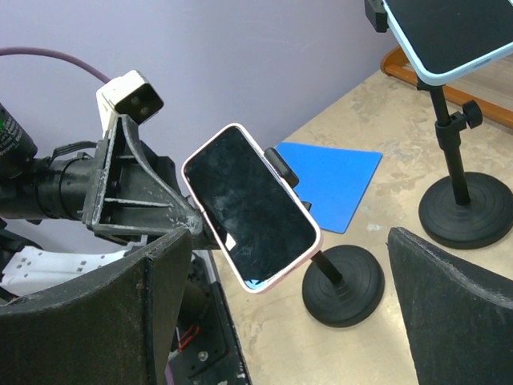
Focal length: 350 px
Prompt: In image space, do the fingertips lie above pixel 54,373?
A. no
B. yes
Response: B

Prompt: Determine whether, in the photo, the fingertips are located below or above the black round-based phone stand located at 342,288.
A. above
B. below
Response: A

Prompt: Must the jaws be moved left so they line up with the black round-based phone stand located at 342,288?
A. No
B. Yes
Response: A

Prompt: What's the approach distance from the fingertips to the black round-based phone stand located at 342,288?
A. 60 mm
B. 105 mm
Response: B

